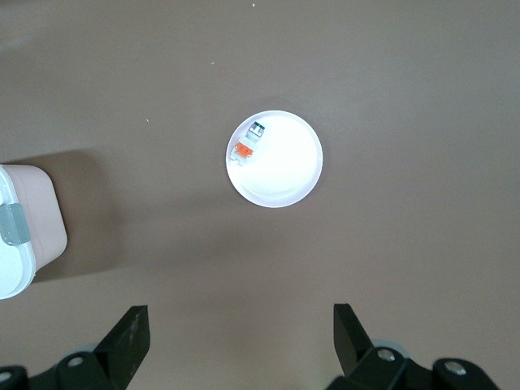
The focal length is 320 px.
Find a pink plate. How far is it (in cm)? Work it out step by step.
Location: (296, 174)
Endpoints: (225, 159), (322, 159)
Span in pixels = 322 - 225 = 97 px
Physical span ≈ 18.6 cm
Distance from the camera = focal length * physical span / span in pixels = 320 * 18.6 / 97 = 61.4 cm
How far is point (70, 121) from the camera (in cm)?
61.5
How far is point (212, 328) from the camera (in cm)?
67.3
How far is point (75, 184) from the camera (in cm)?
63.4
